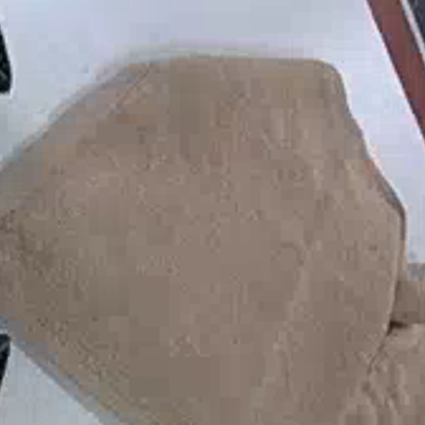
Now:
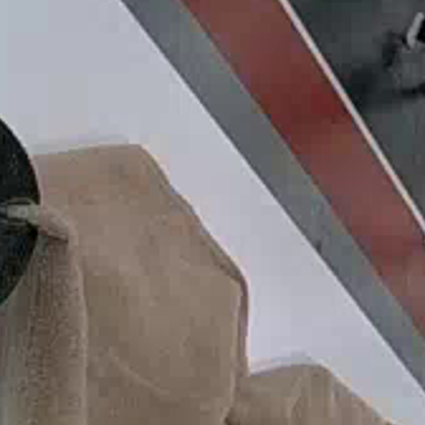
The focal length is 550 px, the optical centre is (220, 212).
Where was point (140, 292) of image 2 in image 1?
[333, 188]
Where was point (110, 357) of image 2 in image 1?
[309, 230]
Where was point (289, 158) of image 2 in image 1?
hidden
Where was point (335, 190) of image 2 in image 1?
hidden
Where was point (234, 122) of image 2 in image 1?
hidden
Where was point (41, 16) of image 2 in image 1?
out of view
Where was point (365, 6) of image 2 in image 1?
out of view
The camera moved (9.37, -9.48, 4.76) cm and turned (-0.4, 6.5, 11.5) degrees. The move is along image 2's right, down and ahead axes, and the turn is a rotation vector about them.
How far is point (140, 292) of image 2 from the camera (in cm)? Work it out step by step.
In image 1: (333, 188)
Lens distortion: small
With the camera's turn undone = (333, 188) rotated by (0.4, -6.5, -11.5) degrees = (262, 169)
Disparity in y = 169 - 292 = -123 px
Pixels from centre = 169 - 212 = -43 px
Depth = (focal length * move down - pixels from centre * move ahead) / disparity = (550 * (-9.48) - (-43) * 4.76) / (-123) = (-5214 - (-204.68)) / (-123) = -5009.32 / (-123) = 40.7 cm
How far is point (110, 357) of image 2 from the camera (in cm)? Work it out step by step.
In image 1: (309, 230)
Lens distortion: small
With the camera's turn undone = (309, 230) rotated by (0.4, -6.5, -11.5) degrees = (248, 214)
Disparity in y = 214 - 357 = -143 px
Pixels from centre = 214 - 212 = 2 px
Depth = (focal length * move down - pixels from centre * move ahead) / disparity = (550 * (-9.48) - 2 * 4.76) / (-143) = (-5214 - 9.52) / (-143) = -5223.52 / (-143) = 36.5 cm
